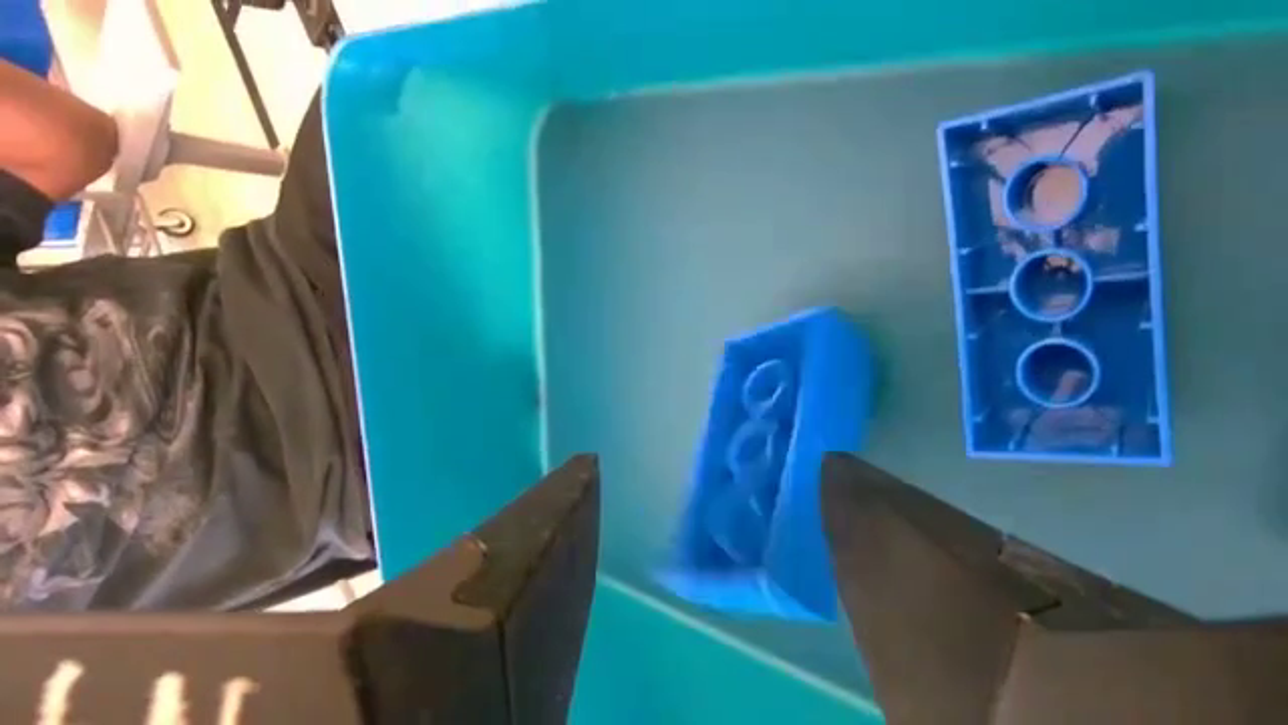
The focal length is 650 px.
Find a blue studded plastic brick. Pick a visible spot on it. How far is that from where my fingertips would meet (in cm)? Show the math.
Where the fingertips would meet: pixel (710, 476), depth ≈ 10.9 cm
Blue studded plastic brick: pixel (1049, 160), depth ≈ 11.2 cm
Ahead = object depth - fingertip depth = 11.2 - 10.9 = 0.3 cm
Right of the fingertips ≈ 5.9 cm
Down from the fingertips ≈ -5.4 cm
Straight-line distance = sqrt(ahead^2 + right^2 + down^2) = sqrt(0.3^2 + 5.9^2 + (-5.4)^2) = 8.0 cm
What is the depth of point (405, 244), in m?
0.196
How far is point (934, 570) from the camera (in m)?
0.070
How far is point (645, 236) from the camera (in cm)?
20.0
